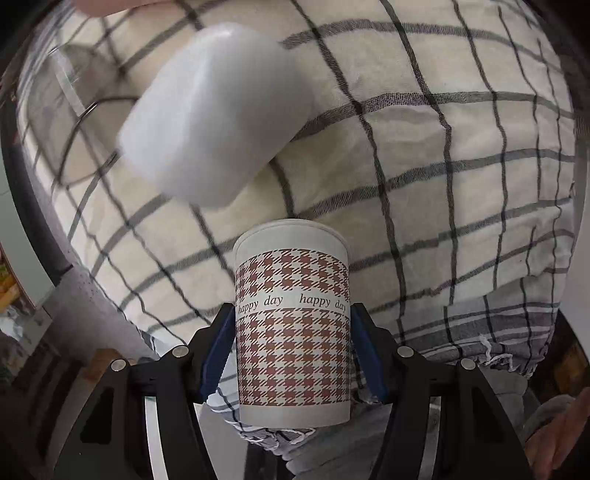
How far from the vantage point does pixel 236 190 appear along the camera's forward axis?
91 millimetres

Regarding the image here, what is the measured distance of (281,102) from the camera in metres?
0.065

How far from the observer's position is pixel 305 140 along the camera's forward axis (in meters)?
0.115

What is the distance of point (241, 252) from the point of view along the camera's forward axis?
12.0cm

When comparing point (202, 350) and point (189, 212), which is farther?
point (189, 212)

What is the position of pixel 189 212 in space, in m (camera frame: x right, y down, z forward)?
(-0.070, -0.026, 0.141)

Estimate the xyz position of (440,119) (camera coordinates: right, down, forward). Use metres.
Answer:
(0.091, -0.081, 0.099)

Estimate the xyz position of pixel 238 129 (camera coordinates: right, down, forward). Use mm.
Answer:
(-18, -40, 65)

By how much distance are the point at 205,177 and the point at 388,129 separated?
0.335ft

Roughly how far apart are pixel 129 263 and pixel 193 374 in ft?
0.506

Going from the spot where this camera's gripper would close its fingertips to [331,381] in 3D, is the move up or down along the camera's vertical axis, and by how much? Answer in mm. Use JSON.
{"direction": "down", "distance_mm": 19}

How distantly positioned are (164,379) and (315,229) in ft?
0.307

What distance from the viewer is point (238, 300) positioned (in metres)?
0.106

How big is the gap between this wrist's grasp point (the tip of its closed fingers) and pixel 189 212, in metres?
0.093

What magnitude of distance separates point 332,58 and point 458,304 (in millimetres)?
236

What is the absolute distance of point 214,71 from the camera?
0.050 m

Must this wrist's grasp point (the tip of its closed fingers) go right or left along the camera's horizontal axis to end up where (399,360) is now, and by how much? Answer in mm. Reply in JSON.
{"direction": "right", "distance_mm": 40}

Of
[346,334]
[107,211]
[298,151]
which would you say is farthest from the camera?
[107,211]

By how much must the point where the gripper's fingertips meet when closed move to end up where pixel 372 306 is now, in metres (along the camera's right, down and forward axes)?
(0.068, 0.012, 0.048)

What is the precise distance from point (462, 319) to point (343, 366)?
200 millimetres

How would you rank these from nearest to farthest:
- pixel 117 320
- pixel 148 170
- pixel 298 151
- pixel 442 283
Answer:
pixel 148 170, pixel 298 151, pixel 442 283, pixel 117 320

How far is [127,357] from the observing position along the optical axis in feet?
4.494

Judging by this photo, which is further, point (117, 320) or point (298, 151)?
point (117, 320)

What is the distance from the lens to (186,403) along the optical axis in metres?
0.052

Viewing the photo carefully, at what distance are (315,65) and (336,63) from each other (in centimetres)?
1.2

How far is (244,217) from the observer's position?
142 millimetres

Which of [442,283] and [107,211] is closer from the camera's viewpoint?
[107,211]
